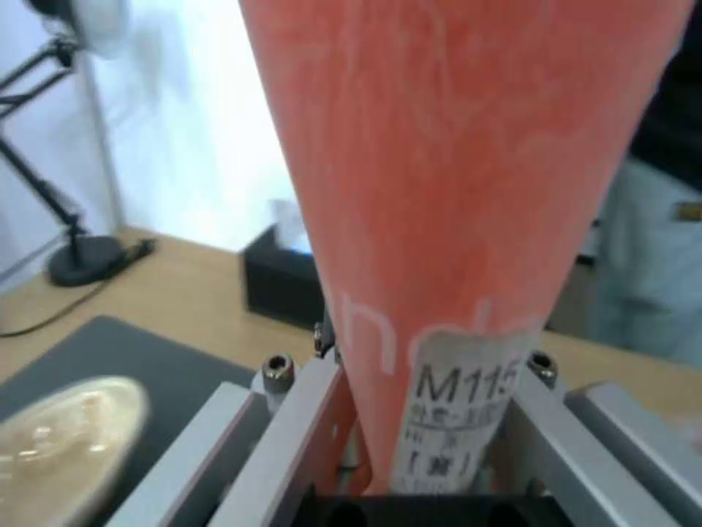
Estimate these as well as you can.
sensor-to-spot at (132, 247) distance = 81 cm
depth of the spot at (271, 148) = 74 cm
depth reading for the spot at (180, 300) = 70 cm
